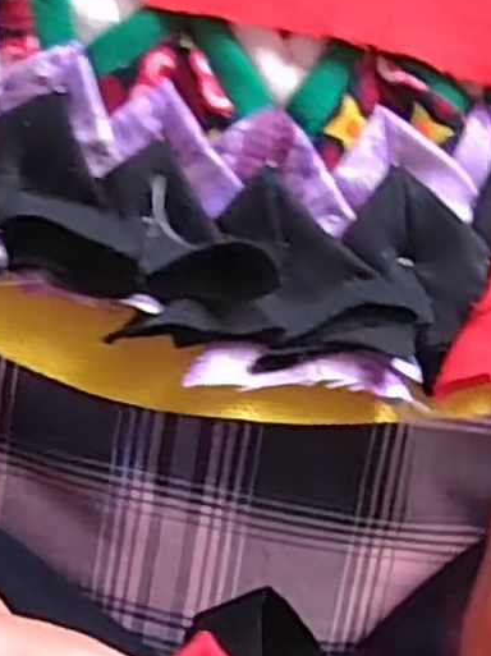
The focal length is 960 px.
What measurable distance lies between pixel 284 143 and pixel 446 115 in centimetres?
3.1

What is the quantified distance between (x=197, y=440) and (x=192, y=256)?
0.874ft

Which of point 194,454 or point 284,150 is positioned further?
point 194,454

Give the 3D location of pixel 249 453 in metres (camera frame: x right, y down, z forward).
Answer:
(0.002, 0.056, 0.427)

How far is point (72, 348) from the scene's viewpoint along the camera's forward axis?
0.577ft

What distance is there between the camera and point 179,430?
0.421 meters

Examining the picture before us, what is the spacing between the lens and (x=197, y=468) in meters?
0.424

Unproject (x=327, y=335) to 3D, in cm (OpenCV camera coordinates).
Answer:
(1.4, 0.1, 16.8)

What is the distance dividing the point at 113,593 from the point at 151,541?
0.103 ft

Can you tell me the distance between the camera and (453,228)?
17.7 centimetres

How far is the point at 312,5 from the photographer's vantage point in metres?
0.172

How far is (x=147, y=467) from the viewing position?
16.60 inches

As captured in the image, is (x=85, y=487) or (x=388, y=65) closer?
(x=388, y=65)

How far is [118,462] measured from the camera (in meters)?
0.419

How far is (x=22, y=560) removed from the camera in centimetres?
42.3

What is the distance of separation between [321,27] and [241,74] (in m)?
0.016

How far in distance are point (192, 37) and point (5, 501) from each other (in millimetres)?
297

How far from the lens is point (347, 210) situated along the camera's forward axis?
0.176 m

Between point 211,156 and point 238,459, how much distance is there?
0.269 metres

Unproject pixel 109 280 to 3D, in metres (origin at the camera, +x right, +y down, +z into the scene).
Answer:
(-0.023, -0.008, 0.163)
